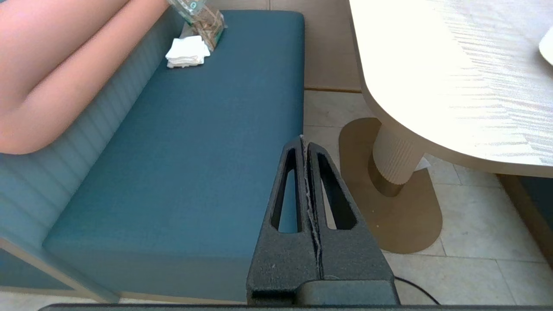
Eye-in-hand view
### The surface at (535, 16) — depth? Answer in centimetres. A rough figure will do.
60

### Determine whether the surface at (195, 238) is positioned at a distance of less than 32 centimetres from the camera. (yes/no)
No.

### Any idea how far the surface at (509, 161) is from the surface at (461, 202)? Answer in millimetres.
968

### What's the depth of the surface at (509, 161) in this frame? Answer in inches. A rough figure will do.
13

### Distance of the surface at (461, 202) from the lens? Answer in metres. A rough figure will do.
1.16

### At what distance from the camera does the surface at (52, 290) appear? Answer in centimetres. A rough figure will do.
84

